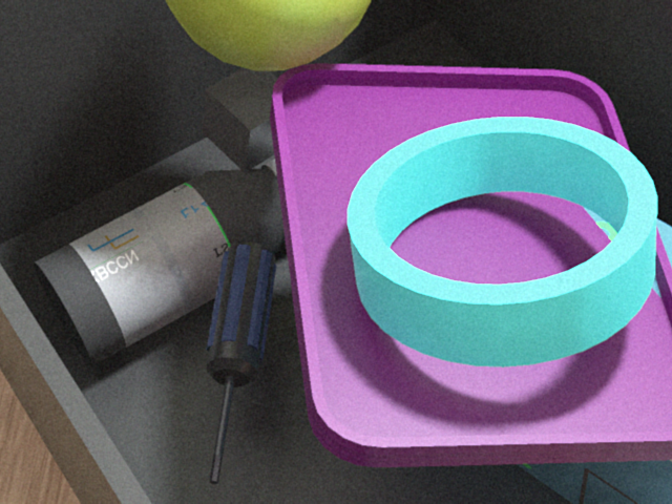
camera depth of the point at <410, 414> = 16.5 inches.
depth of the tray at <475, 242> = 18.4 inches.
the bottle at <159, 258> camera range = 21.7 inches.
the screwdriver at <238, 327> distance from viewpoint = 20.8 inches.
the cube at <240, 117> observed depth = 22.0 inches.
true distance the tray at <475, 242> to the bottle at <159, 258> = 5.5 inches.
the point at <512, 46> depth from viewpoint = 24.5 inches.
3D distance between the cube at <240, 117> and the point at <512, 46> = 5.3 inches.
